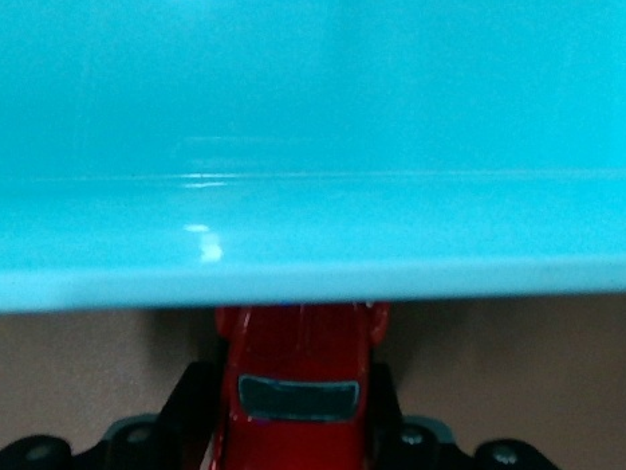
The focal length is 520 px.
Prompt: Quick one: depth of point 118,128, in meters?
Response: approx. 0.155 m

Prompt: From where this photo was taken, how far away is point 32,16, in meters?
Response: approx. 0.150 m

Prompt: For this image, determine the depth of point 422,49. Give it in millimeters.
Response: approx. 153 mm

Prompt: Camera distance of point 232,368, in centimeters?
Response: approx. 12.8 cm

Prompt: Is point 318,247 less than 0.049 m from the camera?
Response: no

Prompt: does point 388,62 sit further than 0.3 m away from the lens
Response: no

